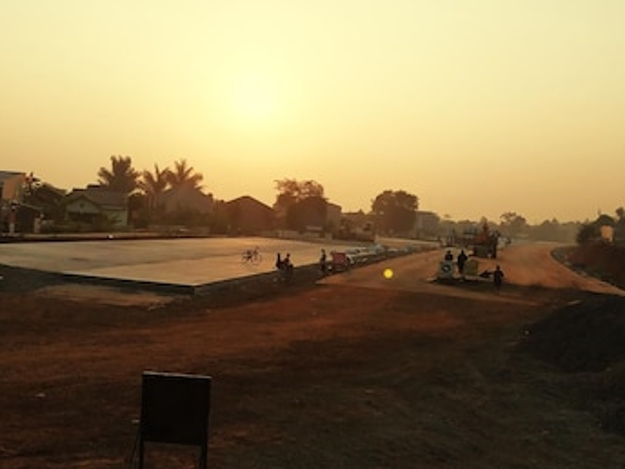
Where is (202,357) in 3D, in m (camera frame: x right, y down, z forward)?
(-2.18, 2.42, 16.54)

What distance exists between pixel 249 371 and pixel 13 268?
1669 centimetres

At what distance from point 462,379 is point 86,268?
816 inches

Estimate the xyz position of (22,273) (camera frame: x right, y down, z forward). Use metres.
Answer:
(-9.99, 1.33, 28.70)

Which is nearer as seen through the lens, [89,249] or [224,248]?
[89,249]

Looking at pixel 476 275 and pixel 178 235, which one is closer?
pixel 476 275

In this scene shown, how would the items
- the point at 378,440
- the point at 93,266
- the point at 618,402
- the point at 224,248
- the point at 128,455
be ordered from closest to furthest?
the point at 128,455
the point at 378,440
the point at 618,402
the point at 93,266
the point at 224,248

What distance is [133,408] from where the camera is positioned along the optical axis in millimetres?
11633

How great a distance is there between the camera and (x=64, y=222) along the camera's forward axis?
69562 mm

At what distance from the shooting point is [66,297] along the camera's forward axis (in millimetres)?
25556

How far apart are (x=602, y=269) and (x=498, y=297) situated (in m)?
30.2

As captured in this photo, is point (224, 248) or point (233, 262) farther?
point (224, 248)

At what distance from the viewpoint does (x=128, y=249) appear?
47.0m

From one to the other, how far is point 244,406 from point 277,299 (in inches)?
732

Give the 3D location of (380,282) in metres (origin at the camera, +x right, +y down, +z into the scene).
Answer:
(3.44, 2.41, 41.59)

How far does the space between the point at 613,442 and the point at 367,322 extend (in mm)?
13421

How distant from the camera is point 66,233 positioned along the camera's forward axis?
59793 millimetres

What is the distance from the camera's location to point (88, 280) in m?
29.4

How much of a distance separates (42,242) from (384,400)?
3596cm

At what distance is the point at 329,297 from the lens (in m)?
32.7

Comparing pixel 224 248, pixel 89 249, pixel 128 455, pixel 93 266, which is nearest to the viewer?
pixel 128 455

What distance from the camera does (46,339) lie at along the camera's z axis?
17760 mm

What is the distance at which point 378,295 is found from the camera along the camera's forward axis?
34.7 m
